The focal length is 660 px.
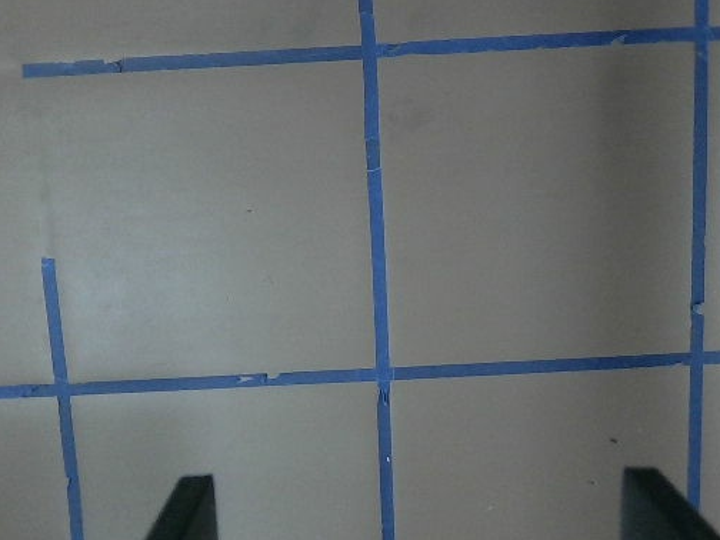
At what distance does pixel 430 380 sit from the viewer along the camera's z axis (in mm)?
509

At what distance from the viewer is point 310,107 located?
47.6 centimetres

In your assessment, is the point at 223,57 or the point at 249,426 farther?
the point at 249,426

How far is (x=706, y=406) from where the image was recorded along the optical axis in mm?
510

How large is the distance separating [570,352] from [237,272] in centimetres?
25.8

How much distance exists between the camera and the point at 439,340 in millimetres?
504

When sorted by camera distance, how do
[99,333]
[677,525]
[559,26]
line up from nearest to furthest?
1. [677,525]
2. [559,26]
3. [99,333]

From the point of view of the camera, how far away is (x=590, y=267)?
49.3 centimetres

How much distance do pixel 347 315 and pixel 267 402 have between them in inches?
3.61

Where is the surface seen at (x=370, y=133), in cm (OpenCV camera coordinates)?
(0.8, -9.9, 47.9)

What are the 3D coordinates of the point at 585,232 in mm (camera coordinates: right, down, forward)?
(166, -28, 489)

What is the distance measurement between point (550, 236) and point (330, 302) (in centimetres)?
17.0

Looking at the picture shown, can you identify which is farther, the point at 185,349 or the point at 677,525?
the point at 185,349

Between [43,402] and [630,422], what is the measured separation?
0.45m

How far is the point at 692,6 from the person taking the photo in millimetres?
461

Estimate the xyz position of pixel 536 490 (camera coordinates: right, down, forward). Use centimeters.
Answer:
(13.7, 17.2, 52.3)

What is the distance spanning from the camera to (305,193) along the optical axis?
48.6 centimetres

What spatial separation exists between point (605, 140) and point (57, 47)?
39.9cm

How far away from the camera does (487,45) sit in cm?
46.7

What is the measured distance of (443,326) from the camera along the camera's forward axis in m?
0.50

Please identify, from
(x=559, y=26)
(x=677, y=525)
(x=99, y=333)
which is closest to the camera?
(x=677, y=525)

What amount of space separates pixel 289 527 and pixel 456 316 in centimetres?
21.3

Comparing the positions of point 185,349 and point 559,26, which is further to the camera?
point 185,349
